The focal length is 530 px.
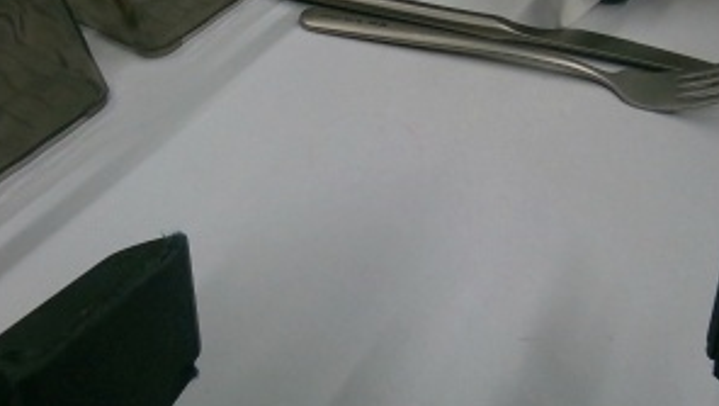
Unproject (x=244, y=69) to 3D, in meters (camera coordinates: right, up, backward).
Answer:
(-0.045, 0.053, -0.215)

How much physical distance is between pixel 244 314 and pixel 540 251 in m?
0.090

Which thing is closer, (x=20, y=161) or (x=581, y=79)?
(x=20, y=161)

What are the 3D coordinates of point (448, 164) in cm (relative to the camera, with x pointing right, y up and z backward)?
(3.1, 1.3, -18.2)

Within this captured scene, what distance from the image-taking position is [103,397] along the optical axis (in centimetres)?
6.6

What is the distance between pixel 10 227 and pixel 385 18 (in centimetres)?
15.9

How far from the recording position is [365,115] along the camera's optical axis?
0.198 metres

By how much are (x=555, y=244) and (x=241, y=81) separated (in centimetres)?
13.2

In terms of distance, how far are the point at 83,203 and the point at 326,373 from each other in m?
0.097

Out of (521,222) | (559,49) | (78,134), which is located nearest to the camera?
(521,222)

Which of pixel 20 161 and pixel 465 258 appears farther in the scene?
pixel 20 161

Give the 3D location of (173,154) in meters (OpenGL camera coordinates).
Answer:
(-0.063, 0.017, -0.188)

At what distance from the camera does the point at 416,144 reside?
0.188 m

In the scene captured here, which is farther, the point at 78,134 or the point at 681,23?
the point at 681,23

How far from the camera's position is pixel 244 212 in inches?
6.75

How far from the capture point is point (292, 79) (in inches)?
8.29

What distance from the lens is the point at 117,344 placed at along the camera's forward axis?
2.69 inches

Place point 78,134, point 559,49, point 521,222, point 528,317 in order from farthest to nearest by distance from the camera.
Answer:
1. point 559,49
2. point 78,134
3. point 521,222
4. point 528,317

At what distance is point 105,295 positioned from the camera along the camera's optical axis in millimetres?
69

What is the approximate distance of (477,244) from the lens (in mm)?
162

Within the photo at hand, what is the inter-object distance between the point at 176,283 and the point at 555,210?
0.420ft

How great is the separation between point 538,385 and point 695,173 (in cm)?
10.3

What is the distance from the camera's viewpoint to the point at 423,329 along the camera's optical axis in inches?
5.71
